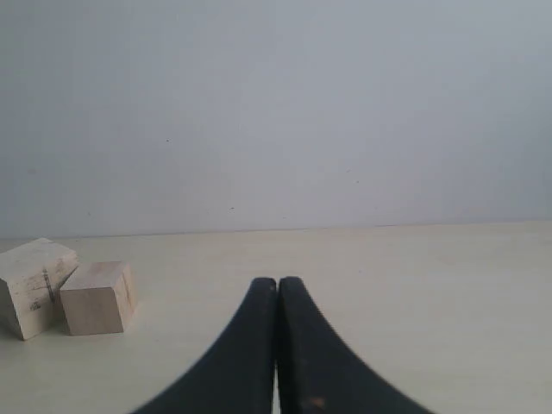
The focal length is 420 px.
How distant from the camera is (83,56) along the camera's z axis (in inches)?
24.77

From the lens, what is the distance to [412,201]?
2.296ft

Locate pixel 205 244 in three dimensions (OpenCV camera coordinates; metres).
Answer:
(-0.110, 0.085, 0.674)

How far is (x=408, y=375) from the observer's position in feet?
1.335

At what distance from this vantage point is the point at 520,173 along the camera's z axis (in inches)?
26.71

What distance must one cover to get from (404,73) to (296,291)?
58.2cm

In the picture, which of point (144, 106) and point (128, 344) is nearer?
point (128, 344)

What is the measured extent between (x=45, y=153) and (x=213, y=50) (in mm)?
325

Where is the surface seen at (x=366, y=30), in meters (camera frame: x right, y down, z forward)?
(0.130, -0.226, 0.603)

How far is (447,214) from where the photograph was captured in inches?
27.86

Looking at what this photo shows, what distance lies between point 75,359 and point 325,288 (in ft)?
0.968

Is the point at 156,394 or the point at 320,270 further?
the point at 320,270

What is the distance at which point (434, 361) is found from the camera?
0.422 m

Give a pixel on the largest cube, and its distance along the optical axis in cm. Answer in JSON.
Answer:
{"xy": [34, 285], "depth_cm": 47.0}

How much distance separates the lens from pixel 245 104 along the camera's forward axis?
2.124ft

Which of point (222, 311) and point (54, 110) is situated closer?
point (222, 311)

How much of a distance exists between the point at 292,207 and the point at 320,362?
635mm

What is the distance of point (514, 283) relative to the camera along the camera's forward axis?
0.542 metres
